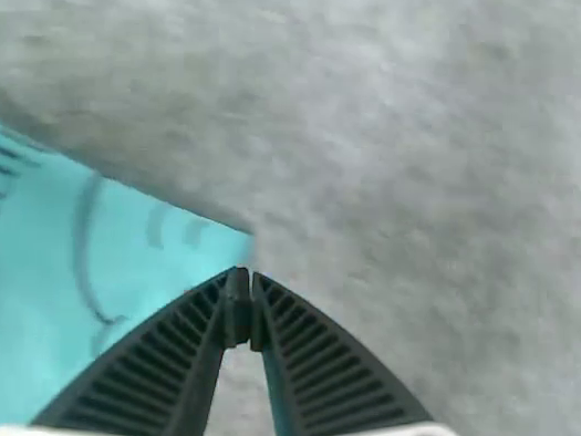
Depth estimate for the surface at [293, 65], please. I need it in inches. About 7.7 inches.
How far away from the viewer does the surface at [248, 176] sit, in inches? About 7.7 inches.
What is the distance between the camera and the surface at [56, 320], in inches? About 6.9 inches.
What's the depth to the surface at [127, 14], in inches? About 7.1 inches.
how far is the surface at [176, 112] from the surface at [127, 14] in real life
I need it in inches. About 1.5 inches.
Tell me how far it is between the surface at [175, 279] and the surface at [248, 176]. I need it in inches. About 1.9 inches.
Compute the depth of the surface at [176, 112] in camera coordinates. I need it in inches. About 7.4 inches.
